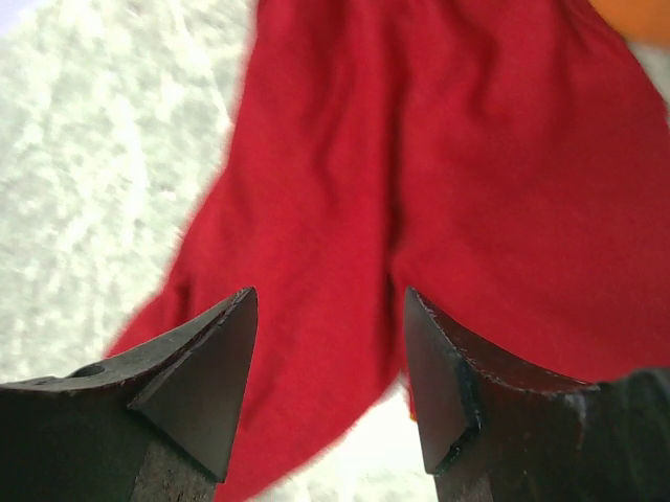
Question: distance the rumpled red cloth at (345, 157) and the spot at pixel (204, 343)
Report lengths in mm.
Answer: 242 millimetres

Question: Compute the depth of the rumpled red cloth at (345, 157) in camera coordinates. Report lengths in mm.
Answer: 317 millimetres

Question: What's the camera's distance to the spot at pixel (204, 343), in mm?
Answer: 96 millimetres

